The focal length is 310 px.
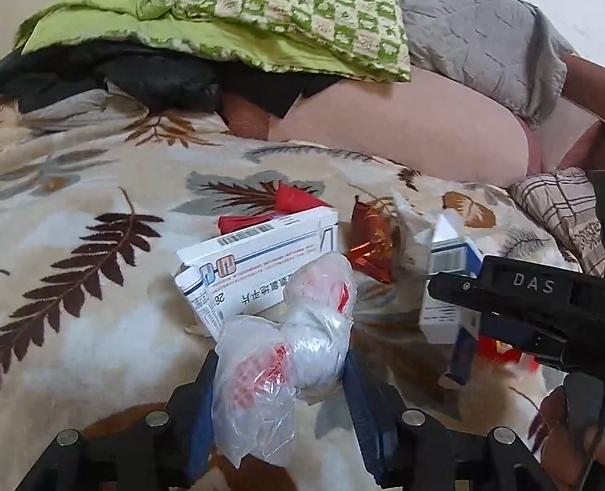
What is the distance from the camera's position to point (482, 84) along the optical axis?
0.622m

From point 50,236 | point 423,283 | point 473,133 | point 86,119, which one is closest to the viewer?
point 50,236

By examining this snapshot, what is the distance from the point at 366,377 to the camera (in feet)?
0.302

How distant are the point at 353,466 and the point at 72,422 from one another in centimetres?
14.5

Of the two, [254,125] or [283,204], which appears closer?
[283,204]

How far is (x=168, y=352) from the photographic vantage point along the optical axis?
0.157 metres

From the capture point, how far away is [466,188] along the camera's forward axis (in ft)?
1.815

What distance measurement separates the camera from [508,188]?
0.626m

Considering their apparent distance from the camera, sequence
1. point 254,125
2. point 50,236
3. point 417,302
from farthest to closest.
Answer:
point 254,125
point 417,302
point 50,236

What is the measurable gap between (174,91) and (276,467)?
44.6 centimetres

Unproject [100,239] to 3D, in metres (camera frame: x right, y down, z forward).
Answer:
(-0.154, -0.008, 0.206)

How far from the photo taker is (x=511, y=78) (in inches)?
24.00

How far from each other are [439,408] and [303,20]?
0.524m

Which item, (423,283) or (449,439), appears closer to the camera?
(449,439)

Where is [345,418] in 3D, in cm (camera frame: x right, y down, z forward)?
(2.5, 9.5, 15.3)

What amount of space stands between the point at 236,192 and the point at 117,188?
12.2 centimetres

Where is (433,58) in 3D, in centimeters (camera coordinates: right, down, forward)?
(28.9, -41.4, 55.7)

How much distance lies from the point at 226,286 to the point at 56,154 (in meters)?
0.324

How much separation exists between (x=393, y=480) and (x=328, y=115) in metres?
0.533

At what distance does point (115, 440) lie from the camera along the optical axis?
0.058 meters

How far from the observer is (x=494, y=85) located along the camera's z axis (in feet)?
2.044

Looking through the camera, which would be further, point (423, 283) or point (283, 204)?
point (423, 283)

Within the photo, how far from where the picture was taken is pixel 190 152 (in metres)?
0.376
